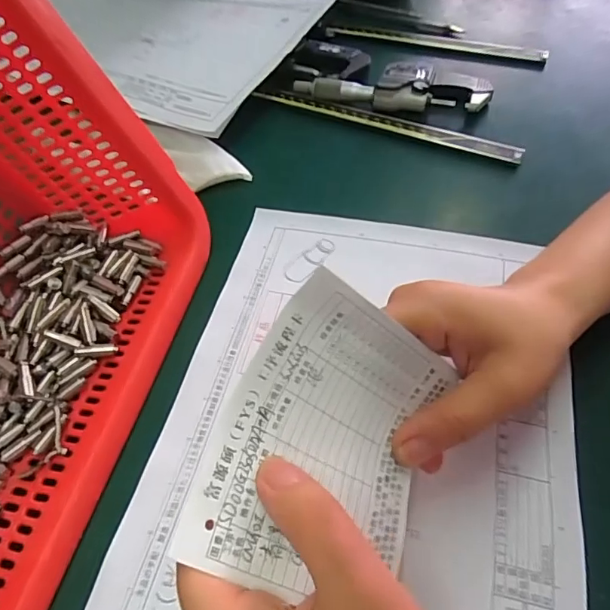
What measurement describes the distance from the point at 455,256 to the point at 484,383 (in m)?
0.140

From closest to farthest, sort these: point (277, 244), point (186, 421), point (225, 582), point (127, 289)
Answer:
point (225, 582) → point (186, 421) → point (127, 289) → point (277, 244)

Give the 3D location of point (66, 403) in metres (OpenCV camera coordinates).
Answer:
(-0.131, 0.054, 0.274)

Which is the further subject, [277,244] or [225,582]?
[277,244]

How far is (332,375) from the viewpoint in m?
0.198

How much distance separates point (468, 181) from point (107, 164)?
251mm

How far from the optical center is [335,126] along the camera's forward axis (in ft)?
1.342

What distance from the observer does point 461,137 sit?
381 mm

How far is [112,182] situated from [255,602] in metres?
0.250

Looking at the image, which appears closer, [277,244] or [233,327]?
[233,327]

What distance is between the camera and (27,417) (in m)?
0.268

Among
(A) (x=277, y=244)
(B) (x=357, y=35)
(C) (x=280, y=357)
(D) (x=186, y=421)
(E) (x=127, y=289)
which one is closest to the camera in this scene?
(C) (x=280, y=357)

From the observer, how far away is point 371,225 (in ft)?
1.121

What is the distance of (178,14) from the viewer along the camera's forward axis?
1.619 ft

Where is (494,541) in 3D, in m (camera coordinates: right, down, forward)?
(0.086, 0.107, 0.231)

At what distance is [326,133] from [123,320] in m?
0.227

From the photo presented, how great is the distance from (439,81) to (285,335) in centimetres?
32.9

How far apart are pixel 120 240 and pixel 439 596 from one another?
26.9 cm

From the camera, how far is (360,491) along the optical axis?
0.655 ft

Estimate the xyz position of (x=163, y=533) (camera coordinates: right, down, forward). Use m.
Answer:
(-0.069, 0.111, 0.244)

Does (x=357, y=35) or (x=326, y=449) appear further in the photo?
(x=357, y=35)

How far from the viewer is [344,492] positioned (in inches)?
7.70

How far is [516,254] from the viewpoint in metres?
0.322
